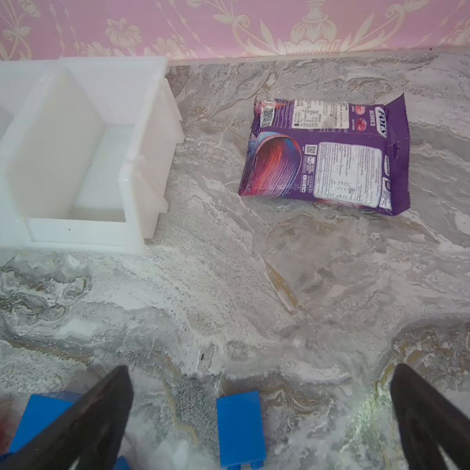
<question>To wedge a folded napkin into the gap between the blue lego near <239, 415> and the purple snack packet near <328, 150>, which side of the purple snack packet near <328, 150> should it go against, from the camera's view: left or right?
a. left
b. right</question>
<answer>a. left</answer>
<question>The arm nudges the blue lego near <239, 415> directly toward the purple snack packet near <328, 150>. In which image direction does the blue lego near <239, 415> move, left or right?
a. left
b. right</question>
<answer>b. right</answer>
